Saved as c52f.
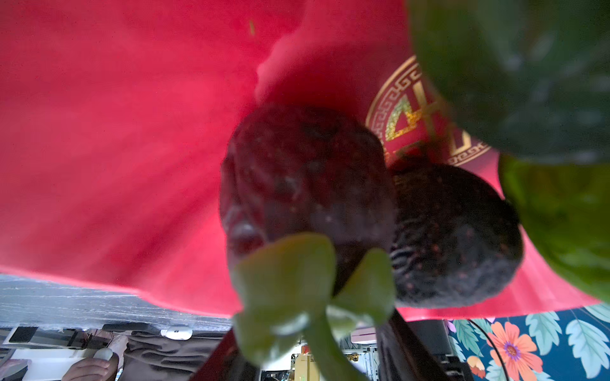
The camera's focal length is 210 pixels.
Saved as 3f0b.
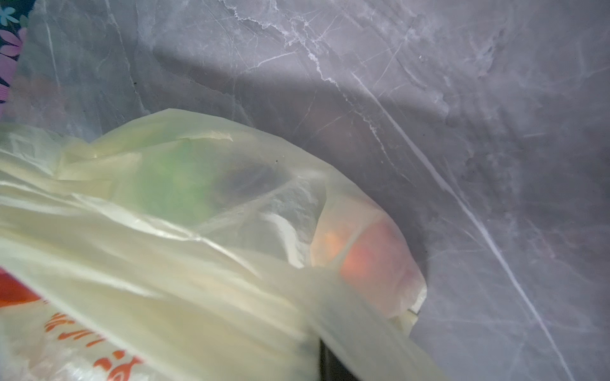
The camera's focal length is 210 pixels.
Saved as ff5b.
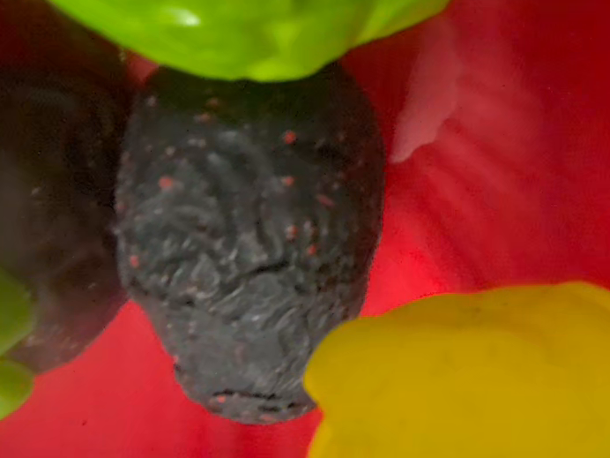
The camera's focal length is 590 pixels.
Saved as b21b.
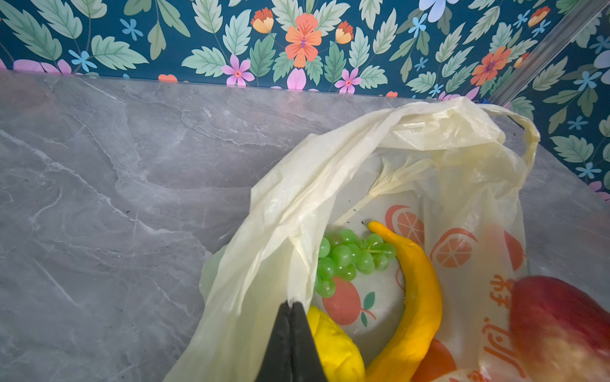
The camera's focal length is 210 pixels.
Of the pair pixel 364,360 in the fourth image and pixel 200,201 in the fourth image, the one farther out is pixel 200,201 in the fourth image.
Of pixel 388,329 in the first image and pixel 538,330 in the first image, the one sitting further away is pixel 538,330 in the first image.
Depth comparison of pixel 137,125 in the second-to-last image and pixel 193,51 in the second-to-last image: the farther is pixel 137,125 in the second-to-last image.
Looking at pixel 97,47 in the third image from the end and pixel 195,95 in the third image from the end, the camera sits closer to pixel 195,95 in the third image from the end.
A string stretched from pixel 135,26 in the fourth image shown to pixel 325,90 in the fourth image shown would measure 14 inches.
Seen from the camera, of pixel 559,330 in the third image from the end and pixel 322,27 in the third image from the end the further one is pixel 322,27 in the third image from the end.
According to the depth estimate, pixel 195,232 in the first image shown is 4 inches from the camera.
